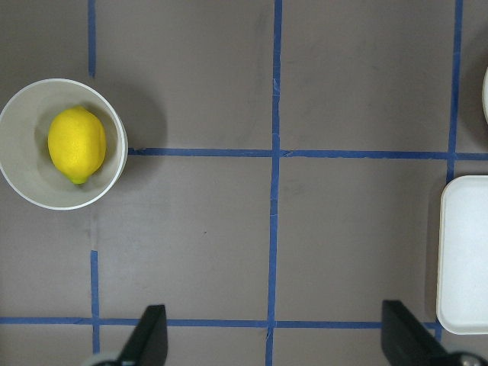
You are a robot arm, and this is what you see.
Input: The lemon at (77, 142) relative to the end effector axis, up/down, as seen from the wrist camera in m? Answer in a sentence.
Output: In the tool frame, the up-or-down offset from the tool line to the lemon at (77, 142) is 0.079 m up.
Input: How far is the lemon at (77, 142) displaced sideways from the gripper fingers in m? Answer in a sentence.
Output: The left-right offset of the lemon at (77, 142) with respect to the end effector is 0.215 m left.
Input: i need the depth for the lemon at (77, 142)
Measure in m. Answer in a sentence.
Output: The lemon at (77, 142) appears at a camera distance of 0.422 m.
